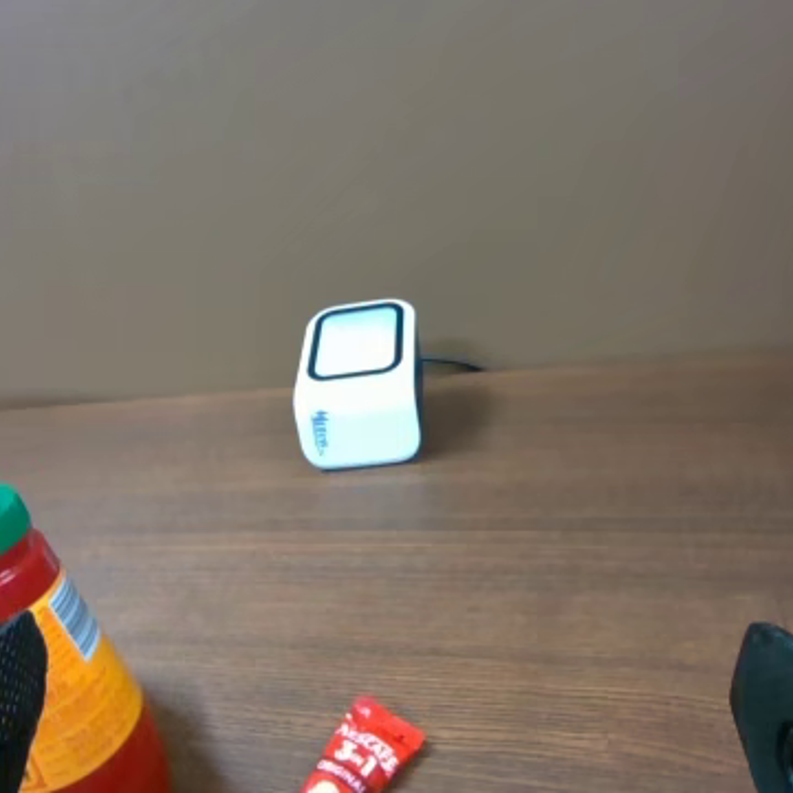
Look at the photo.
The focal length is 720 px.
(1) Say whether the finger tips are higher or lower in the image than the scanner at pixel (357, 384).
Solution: Lower
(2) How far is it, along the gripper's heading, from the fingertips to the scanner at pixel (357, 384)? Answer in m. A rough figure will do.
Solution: Roughly 0.39 m
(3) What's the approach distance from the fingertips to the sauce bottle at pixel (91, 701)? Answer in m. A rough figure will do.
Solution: Roughly 0.11 m
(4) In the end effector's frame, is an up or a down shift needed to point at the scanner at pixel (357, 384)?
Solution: Down
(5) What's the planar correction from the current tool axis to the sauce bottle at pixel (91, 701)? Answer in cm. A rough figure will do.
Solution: 11 cm to the left / 14 cm down
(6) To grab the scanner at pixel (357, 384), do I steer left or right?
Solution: Left
